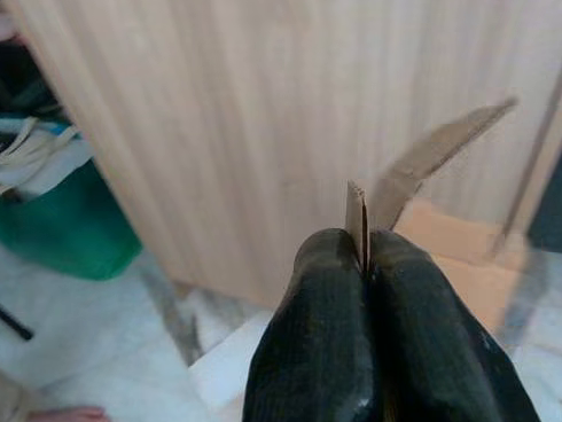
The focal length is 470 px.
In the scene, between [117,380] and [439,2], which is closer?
[439,2]

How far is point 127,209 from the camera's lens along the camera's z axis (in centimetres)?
77.2

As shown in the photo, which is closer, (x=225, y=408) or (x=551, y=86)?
(x=551, y=86)

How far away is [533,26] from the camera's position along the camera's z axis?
13.01 inches

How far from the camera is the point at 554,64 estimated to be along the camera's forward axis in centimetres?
34.2

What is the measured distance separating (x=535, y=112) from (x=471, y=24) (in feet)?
0.30

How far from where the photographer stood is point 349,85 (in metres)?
0.43

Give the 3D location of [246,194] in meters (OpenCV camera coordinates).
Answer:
(-0.047, -0.022, 0.615)

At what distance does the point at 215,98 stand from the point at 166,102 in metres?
0.07

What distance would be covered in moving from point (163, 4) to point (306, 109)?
0.17m

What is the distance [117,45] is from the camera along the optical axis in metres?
0.51

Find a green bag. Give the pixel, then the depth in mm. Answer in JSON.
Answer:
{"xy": [44, 201], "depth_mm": 884}

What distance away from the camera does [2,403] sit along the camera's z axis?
67.8 centimetres

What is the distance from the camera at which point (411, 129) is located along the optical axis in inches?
17.15

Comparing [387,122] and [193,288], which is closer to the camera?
[387,122]

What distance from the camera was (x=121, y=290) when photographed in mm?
1009

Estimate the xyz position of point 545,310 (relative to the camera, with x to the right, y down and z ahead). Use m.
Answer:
(0.496, 0.186, 0.852)

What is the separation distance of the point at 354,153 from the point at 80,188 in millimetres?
651
